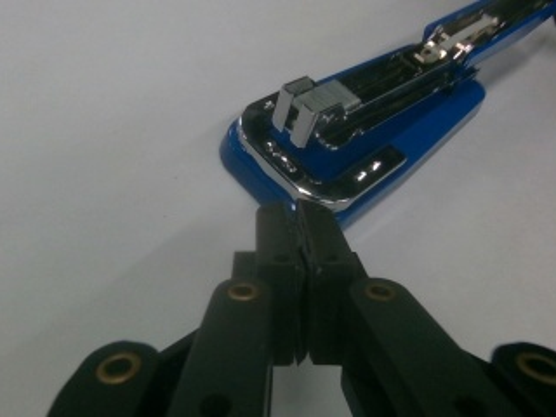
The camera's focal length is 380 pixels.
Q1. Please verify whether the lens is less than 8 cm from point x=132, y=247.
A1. no

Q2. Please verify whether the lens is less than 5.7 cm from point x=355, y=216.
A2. no

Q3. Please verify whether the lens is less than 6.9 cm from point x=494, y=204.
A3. no

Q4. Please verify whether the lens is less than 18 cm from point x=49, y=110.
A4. yes

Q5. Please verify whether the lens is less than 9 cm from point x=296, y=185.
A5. no

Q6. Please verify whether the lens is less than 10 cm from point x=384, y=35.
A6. no

